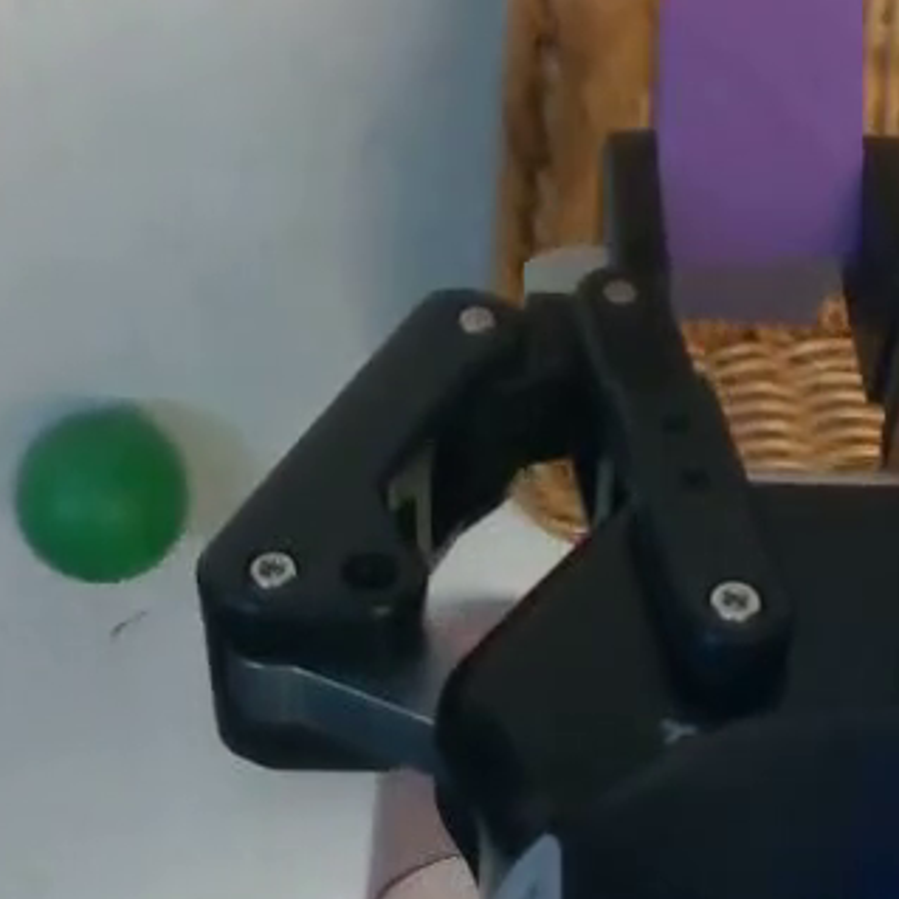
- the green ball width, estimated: 4.2cm
